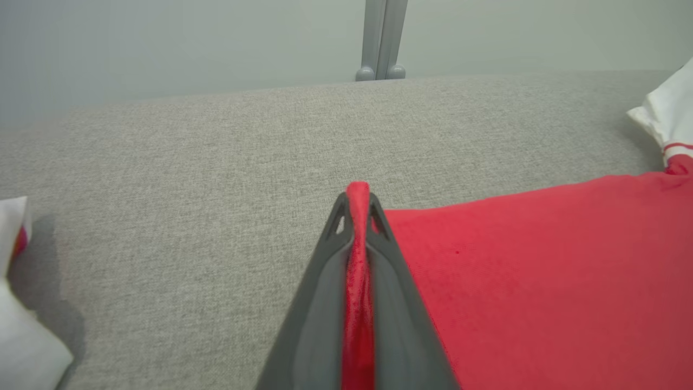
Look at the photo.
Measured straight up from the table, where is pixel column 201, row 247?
0 mm
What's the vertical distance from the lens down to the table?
120 mm
